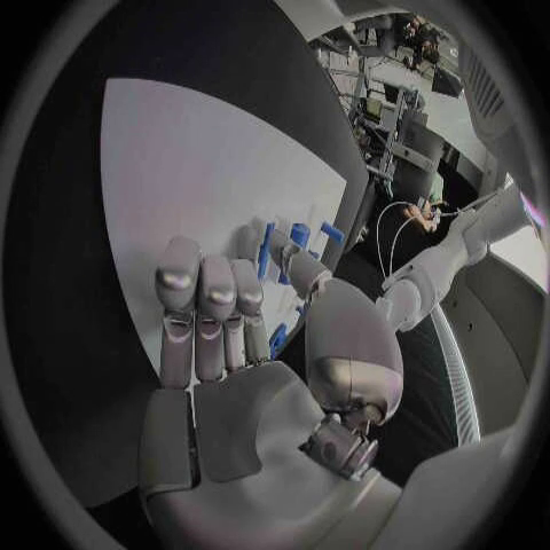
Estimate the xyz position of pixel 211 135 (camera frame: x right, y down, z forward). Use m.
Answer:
(-0.037, -0.069, 0.076)

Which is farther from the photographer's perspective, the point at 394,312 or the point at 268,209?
the point at 394,312

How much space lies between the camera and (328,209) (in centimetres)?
27.9

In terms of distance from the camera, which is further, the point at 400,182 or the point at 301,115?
the point at 400,182

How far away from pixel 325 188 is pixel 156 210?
0.789ft

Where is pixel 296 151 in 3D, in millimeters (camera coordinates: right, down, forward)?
(27, -103, 142)

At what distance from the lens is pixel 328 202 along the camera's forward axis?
265mm

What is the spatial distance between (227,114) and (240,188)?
0.152 feet

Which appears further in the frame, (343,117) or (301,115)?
(343,117)

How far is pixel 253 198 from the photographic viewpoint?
12.8 cm

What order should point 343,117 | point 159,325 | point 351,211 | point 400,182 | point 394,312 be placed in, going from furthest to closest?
1. point 400,182
2. point 351,211
3. point 394,312
4. point 343,117
5. point 159,325

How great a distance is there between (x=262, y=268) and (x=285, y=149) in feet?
0.322

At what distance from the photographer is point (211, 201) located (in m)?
0.099

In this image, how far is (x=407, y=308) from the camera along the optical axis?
23.4 cm

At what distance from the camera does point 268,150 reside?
0.116 m

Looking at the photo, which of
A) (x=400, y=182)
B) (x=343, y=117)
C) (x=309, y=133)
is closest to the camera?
(x=309, y=133)

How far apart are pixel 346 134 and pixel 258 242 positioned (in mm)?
237

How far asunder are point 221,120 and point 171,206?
5.4cm

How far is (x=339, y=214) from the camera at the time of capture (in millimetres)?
376

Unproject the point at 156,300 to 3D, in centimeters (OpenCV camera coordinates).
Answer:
(-8.4, 1.6, 9.4)

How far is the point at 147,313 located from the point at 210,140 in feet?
0.347

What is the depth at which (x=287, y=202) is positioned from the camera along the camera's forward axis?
0.166 m

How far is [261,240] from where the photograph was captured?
161 millimetres
